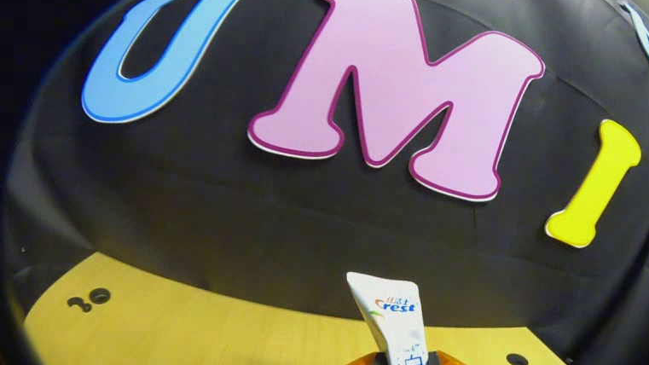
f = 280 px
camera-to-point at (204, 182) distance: 36.5 cm
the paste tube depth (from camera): 10.3 cm
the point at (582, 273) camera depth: 38.1 cm
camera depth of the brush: not found
